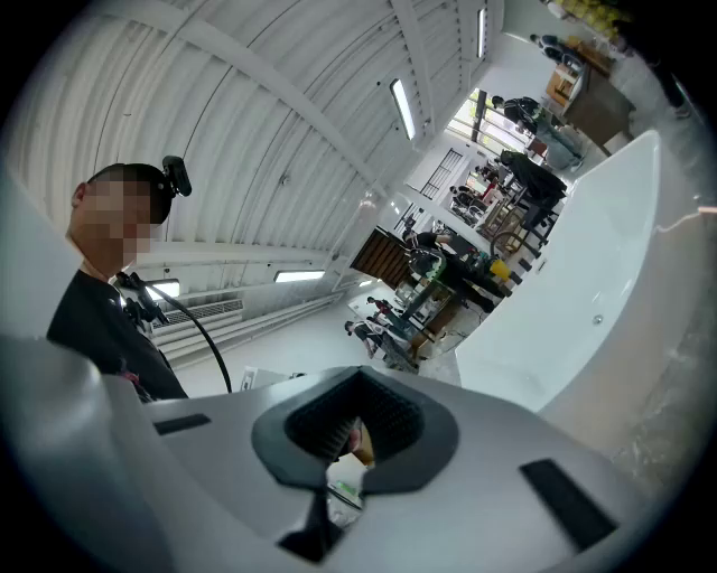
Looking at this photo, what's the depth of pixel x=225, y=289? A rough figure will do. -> 6 ft
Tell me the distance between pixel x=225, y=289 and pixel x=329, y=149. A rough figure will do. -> 7 ft
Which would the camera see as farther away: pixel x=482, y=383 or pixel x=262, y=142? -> Pixel x=262, y=142
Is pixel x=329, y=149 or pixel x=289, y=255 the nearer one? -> Pixel x=329, y=149
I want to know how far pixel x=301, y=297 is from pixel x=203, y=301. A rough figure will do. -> 6 ft
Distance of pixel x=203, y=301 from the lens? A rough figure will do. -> 5 ft
